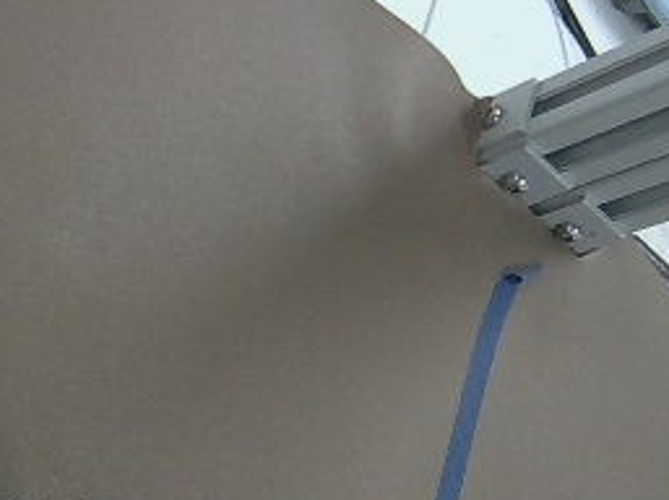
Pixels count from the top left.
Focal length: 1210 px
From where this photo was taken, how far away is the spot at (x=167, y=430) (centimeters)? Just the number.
33.5
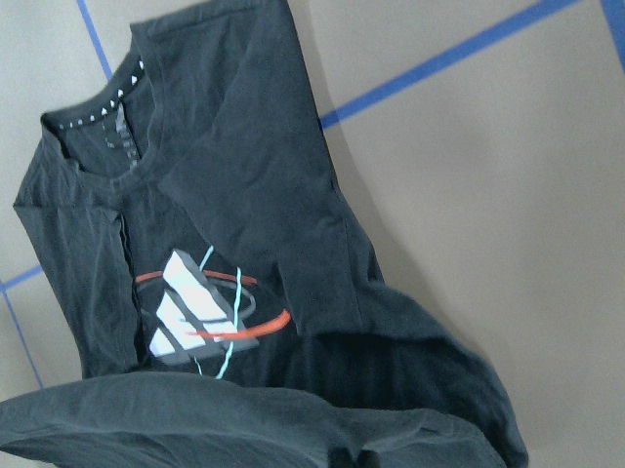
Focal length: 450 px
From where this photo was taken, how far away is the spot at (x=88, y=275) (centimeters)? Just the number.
54.2
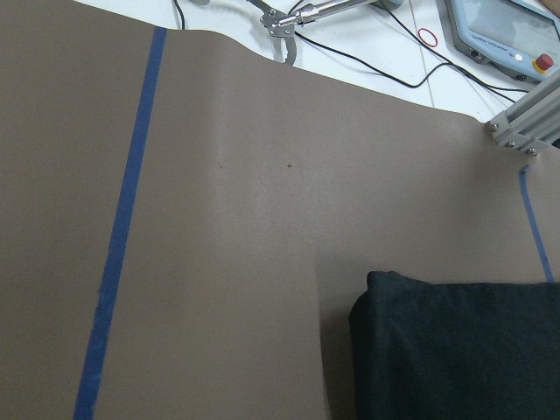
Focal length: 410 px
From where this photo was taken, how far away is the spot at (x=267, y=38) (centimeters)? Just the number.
55.8
